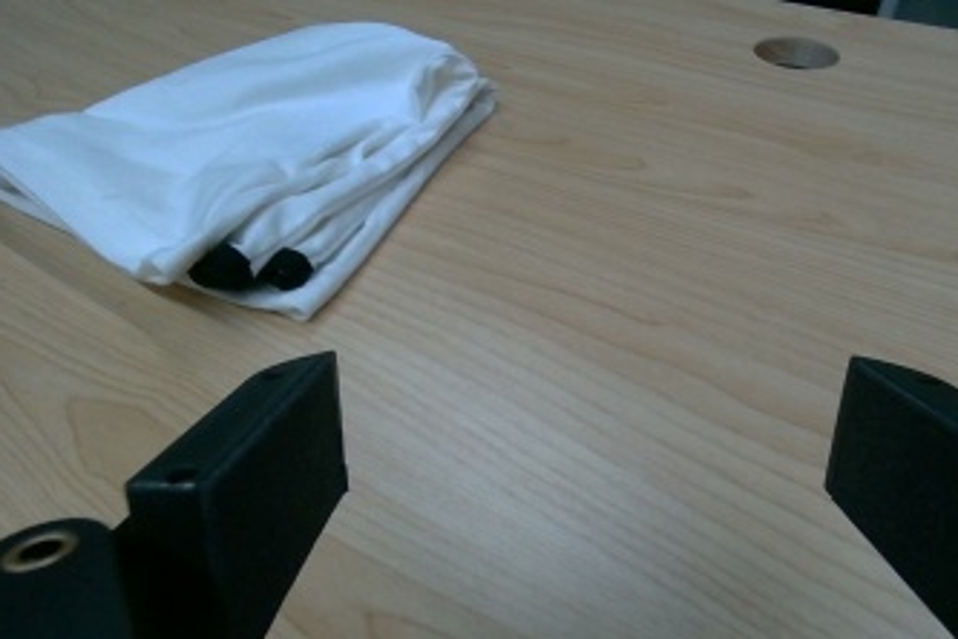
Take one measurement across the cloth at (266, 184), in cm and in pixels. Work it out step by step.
Actual size ≈ 18.9 cm
Edges: (87, 244), (489, 111)
Size in the image = √((489 - 87)² + (244 - 111)²) = 423 px
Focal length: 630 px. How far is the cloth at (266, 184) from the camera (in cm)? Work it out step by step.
Distance from the camera = focal length × actual size / size in the image = 630 × 18.9 / 423 = 28.1 cm
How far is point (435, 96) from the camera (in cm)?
29.3
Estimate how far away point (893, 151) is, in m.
0.295
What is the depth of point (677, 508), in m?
0.170
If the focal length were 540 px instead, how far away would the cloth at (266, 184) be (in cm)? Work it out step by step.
Distance from the camera = focal length × actual size / size in the image = 540 × 18.9 / 423 = 24.1 cm
